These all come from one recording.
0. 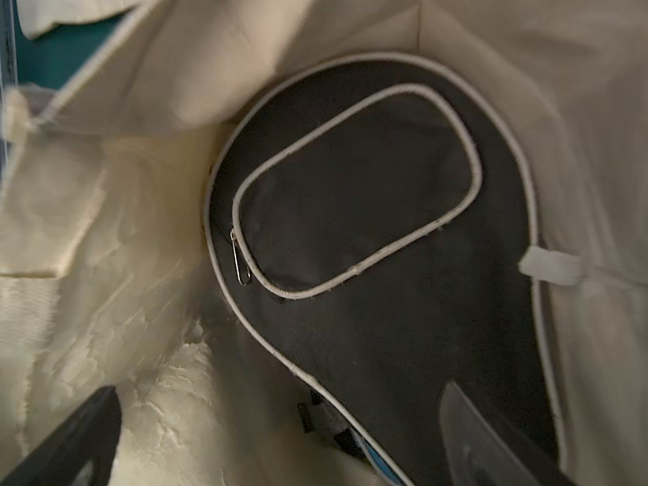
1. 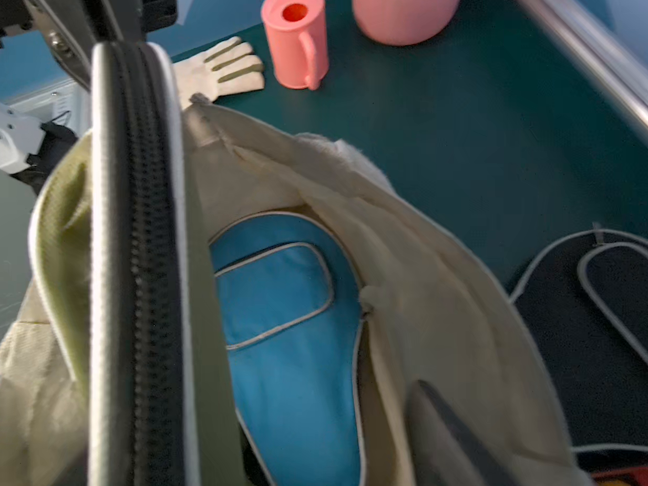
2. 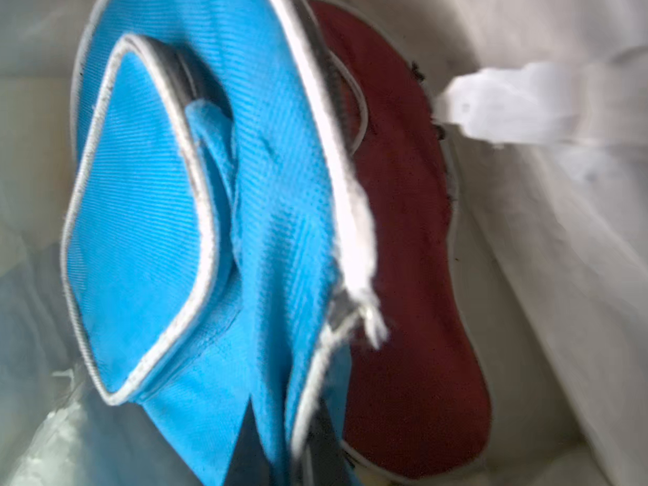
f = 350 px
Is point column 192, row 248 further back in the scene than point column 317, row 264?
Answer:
yes
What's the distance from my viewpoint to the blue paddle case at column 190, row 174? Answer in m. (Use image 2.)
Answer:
I'd estimate 0.085 m.
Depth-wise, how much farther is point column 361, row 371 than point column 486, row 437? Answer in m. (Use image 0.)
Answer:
Estimated 0.151 m.
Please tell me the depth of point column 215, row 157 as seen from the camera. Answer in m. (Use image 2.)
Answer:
It's about 0.079 m away.
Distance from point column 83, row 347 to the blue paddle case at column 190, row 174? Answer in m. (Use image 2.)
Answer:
They're about 0.121 m apart.
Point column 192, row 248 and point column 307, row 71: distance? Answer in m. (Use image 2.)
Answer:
It's about 0.056 m.
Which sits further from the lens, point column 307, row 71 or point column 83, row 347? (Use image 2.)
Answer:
Point column 83, row 347 is the more distant one.
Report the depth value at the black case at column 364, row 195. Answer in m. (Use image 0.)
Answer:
Roughly 0.240 m from the viewpoint.
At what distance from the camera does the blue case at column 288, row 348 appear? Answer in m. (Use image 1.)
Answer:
The depth is 0.372 m.
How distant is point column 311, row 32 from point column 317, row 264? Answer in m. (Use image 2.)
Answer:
Close to 0.042 m.
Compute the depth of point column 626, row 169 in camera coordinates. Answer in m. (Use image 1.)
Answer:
About 0.510 m.
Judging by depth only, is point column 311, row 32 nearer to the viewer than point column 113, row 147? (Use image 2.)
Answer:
yes
